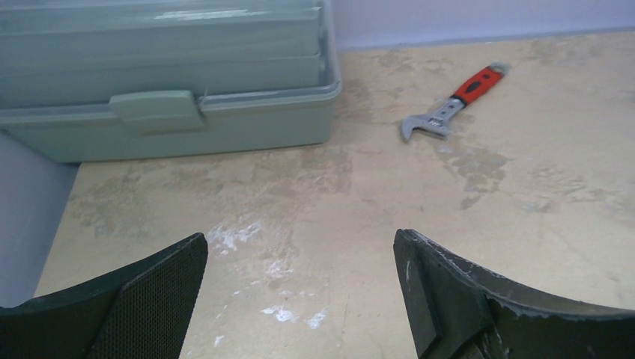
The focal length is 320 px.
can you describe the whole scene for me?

a worn beige surface with some pale scuffs and spots takes up most of the view. a grey-green box with a latch on its front sits at the upper left, and an adjustable wrench with a red and black handle lies at the upper right. two dark gripper fingers poke in from the bottom, with nothing between them.

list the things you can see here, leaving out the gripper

adjustable wrench, grey-green lidded box

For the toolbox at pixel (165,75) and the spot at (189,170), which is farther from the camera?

spot at (189,170)

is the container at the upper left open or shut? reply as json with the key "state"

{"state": "shut"}

